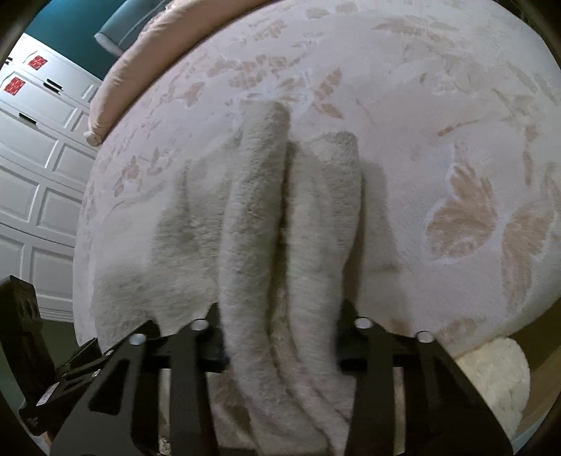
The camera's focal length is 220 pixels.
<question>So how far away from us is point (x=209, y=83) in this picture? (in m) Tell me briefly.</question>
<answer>Somewhere near 0.314 m.</answer>
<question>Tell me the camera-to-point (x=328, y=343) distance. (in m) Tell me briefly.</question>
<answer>It's about 0.077 m away.</answer>
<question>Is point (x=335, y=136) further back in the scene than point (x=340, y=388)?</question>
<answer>yes</answer>
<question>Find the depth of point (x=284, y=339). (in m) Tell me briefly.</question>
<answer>Around 0.083 m.</answer>
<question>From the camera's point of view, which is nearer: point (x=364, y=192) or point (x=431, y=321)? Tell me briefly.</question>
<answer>That would be point (x=431, y=321).</answer>
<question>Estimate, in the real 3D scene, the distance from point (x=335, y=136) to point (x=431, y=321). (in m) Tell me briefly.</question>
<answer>Roughly 0.139 m.</answer>
